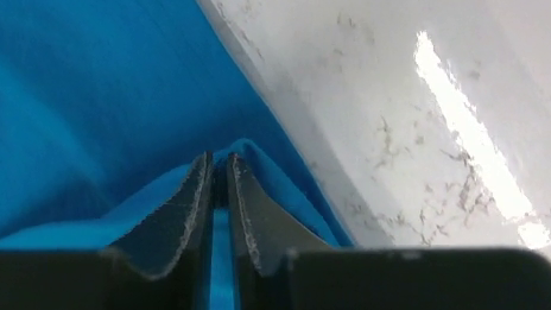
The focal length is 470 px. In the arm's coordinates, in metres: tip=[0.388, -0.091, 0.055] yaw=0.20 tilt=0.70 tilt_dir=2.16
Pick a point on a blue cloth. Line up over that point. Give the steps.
Blue cloth: at (42, 75)
Where the gripper would land: (250, 135)
Error right in the image ≈ -0.096 m
Error up in the image ≈ 0.019 m
Image right, in the arm's axes = (cos(yaw), sin(yaw)) = (cos(0.20), sin(0.20)) = (0.980, 0.199)
Image up, in the arm's axes = (-sin(yaw), cos(yaw)) = (-0.199, 0.980)
Move = error right × image right + error up × image up = -0.096 × (0.980, 0.199) + 0.019 × (-0.199, 0.980) = (-0.098, 0.000) m
Target = tip + move = (0.388, -0.091) + (-0.098, 0.000) = (0.290, -0.091) m
Distance to move = √((-0.098)² + 0.000²) = 0.098 m
Already lined up (within 0.02 m)? 0.098 ≥ 0.02, so no
